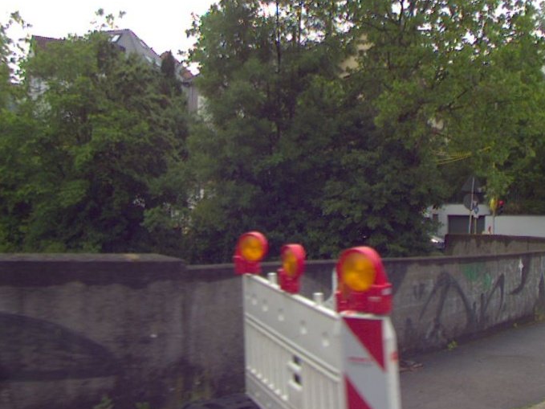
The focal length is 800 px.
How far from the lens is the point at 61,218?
131ft

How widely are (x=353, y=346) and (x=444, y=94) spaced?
22279 mm

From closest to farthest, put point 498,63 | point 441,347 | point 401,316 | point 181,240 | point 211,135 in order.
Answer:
point 401,316
point 441,347
point 498,63
point 211,135
point 181,240

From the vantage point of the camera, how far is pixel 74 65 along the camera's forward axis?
3804 centimetres

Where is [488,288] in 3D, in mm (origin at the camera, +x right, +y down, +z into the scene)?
(2703, 1012, 10148)

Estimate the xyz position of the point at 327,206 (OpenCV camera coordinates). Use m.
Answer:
(2.05, 0.06, 30.47)

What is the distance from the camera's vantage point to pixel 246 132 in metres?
30.2

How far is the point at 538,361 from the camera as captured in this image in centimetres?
846

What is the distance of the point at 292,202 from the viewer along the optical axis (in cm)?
3170

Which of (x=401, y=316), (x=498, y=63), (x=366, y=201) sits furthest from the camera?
(x=366, y=201)

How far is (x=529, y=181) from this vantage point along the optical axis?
47.7m

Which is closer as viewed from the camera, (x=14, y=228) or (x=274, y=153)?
(x=274, y=153)

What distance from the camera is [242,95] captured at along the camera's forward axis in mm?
29587

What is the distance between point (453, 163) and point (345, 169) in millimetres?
21880

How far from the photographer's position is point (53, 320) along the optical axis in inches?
203

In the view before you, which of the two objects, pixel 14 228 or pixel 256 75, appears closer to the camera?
pixel 256 75

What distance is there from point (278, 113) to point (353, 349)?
80.8 ft

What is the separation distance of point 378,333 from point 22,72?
3447 centimetres

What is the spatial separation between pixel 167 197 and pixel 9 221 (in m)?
9.42

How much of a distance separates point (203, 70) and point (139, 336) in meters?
32.0

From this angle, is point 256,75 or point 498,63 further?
point 256,75

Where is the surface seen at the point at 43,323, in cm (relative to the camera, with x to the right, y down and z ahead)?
(-150, 75, 514)

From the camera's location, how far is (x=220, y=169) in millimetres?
31907
